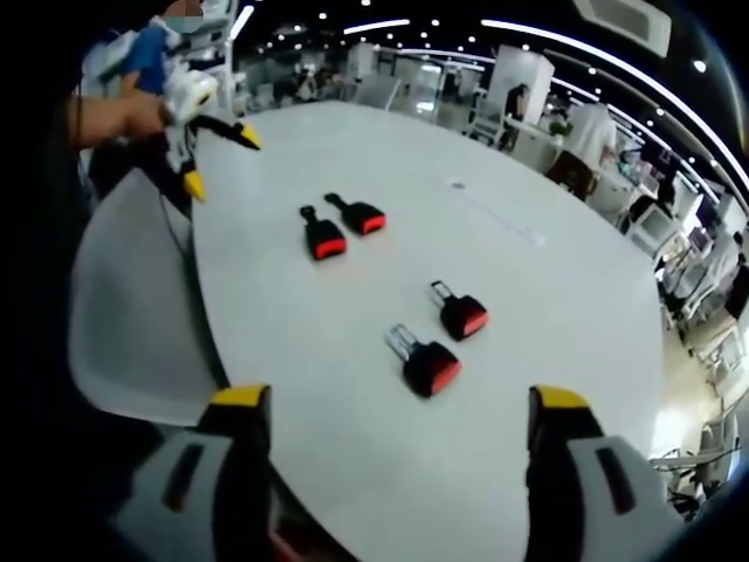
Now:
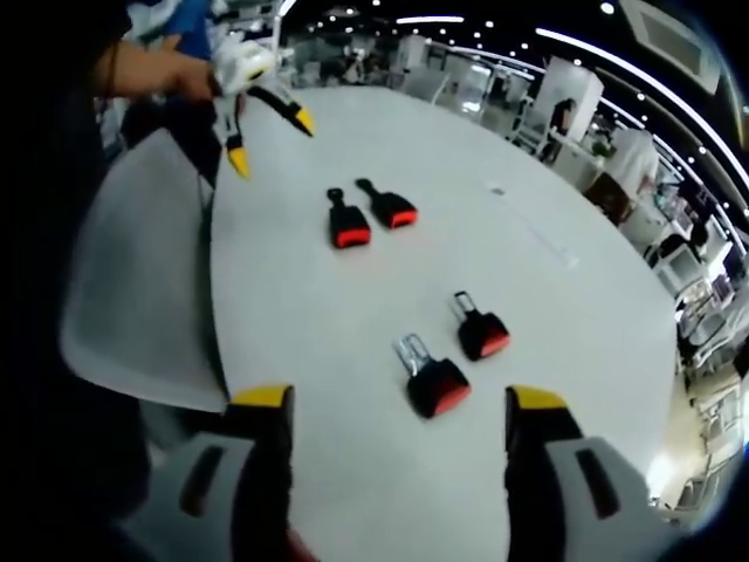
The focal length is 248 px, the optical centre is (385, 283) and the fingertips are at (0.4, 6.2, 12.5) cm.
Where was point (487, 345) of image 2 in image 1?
[468, 324]
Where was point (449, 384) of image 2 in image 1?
[441, 364]
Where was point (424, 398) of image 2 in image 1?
[419, 380]
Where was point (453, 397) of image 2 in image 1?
[446, 375]
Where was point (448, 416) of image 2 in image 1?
[444, 393]
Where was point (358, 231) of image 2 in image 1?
[334, 241]
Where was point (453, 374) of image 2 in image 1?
[442, 354]
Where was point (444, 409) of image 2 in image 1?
[439, 387]
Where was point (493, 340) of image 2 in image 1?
[473, 318]
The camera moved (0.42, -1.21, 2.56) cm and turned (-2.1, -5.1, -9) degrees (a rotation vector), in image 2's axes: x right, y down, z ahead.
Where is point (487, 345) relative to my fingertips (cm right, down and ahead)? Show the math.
In image 1: (468, 324)
Lens distortion: too large to triangulate
Depth ≈ 24.5 cm
Right of the camera ≈ 11.0 cm
Down from the camera ≈ 6.7 cm
From the fingertips = (right, down, depth) − fingertips = (11.0, 6.7, 24.5) − (0.4, 6.2, 12.5) = (10.6, 0.5, 12.0) cm
If I closed now, would that point be between the fingertips? no
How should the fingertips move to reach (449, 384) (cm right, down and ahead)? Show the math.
In image 1: (441, 364)
Lens distortion: too large to triangulate
Depth ≈ 21.1 cm
Right of the camera ≈ 6.0 cm
Down from the camera ≈ 9.3 cm
From the fingertips = (right, down, depth) − fingertips = (6.0, 9.3, 21.1) − (0.4, 6.2, 12.5) = (5.6, 3.1, 8.6) cm
If I closed now, would that point be between the fingertips? no
